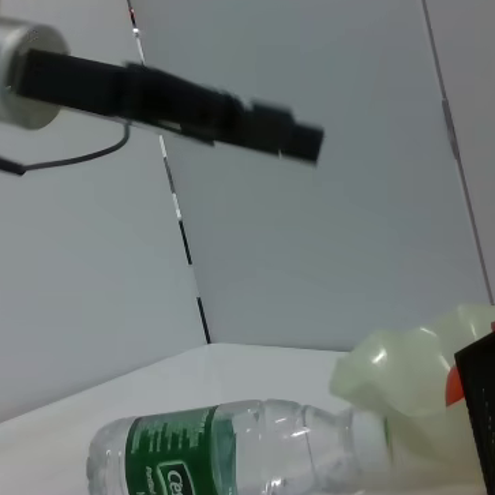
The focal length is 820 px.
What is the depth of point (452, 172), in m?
0.659
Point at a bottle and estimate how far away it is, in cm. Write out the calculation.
Location: (274, 453)
Edge pixels: (87, 464), (401, 446)
Size in pixels = sqrt((401 - 87)^2 + (464 - 446)^2) = 315 px
Real size: about 19.2 cm
Distance from the camera = focal length * real size / size in pixels = 820 * 19.2 / 315 = 50.0 cm
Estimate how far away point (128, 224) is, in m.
0.945
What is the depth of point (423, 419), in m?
0.484
